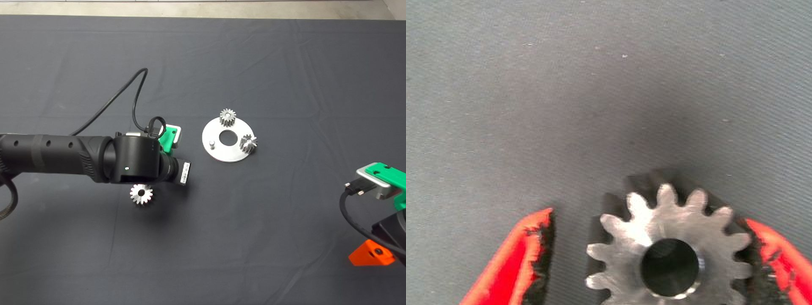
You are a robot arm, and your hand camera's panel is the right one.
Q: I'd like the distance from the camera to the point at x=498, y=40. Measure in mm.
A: It's roughly 104mm from the lens.
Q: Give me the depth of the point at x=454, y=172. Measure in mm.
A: The point at x=454, y=172 sits about 108mm away.
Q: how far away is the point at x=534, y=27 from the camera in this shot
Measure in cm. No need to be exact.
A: Estimated at 10cm.
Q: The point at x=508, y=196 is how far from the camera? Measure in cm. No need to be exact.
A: I'd say 11cm.
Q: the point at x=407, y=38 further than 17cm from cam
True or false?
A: false
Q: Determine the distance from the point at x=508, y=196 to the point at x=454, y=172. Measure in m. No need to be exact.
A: Roughly 0.02m in a straight line.
